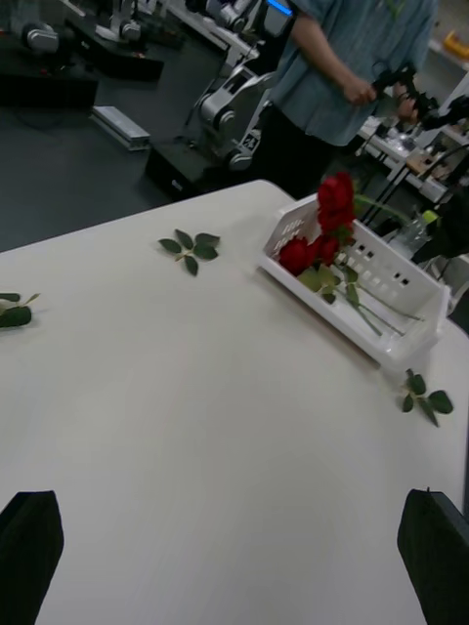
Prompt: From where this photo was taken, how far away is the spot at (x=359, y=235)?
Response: Depth: 884 millimeters.

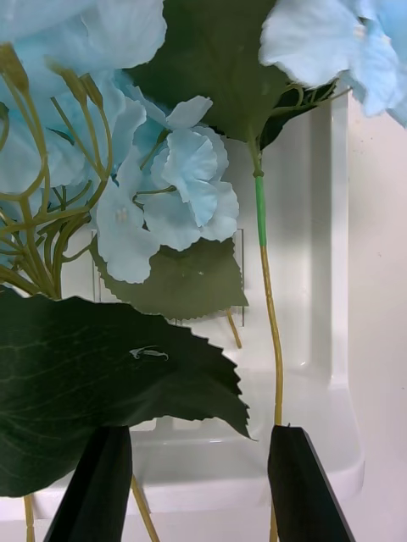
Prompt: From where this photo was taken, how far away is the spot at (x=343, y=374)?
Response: Depth: 228 millimeters.

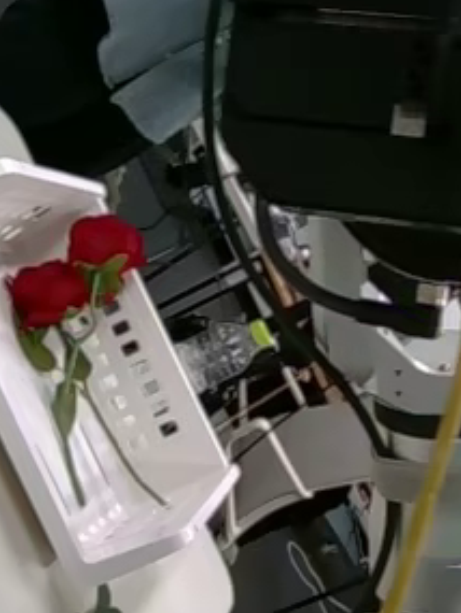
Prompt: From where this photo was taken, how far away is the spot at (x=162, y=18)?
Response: Depth: 1358 millimeters.

